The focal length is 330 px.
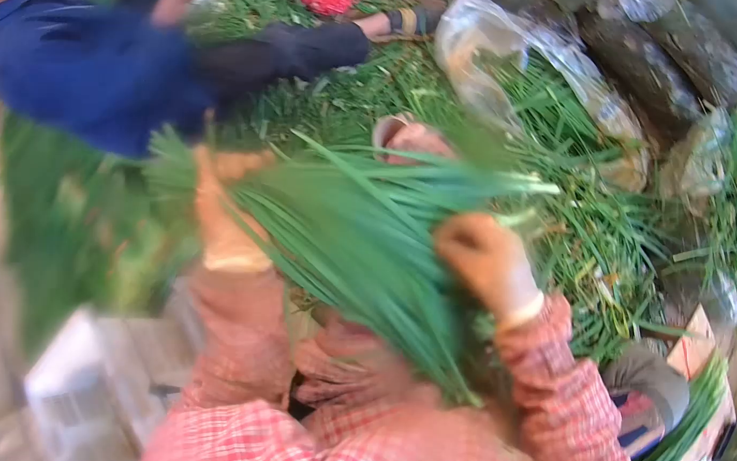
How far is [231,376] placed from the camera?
26.5cm

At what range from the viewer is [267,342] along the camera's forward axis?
0.921 ft

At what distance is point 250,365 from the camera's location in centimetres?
27.4

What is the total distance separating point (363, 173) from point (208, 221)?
152 millimetres

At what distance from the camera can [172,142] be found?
11.26 inches

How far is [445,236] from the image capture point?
31.3cm

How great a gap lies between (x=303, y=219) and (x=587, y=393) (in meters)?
0.319

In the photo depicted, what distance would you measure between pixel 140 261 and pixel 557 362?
894mm

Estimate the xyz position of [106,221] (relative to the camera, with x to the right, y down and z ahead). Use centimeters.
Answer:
(-77.4, -3.1, 75.3)

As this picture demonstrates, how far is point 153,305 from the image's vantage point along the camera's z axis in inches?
30.62

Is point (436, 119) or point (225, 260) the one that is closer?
point (225, 260)

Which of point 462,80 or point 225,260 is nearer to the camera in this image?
point 225,260

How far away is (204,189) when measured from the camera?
269mm

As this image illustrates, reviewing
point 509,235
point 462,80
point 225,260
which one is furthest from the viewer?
point 462,80

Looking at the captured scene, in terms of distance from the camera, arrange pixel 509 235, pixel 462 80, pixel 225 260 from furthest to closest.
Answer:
1. pixel 462 80
2. pixel 509 235
3. pixel 225 260

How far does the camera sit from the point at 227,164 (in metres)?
0.277

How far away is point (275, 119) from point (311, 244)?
1.906ft

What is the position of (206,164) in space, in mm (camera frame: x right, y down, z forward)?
(-148, -61, 272)

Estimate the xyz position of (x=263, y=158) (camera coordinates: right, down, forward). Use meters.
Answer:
(-0.096, -0.067, 0.288)

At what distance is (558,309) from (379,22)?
808 millimetres

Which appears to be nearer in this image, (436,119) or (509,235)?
(509,235)

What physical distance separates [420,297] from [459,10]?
0.759m

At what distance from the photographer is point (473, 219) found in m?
0.309
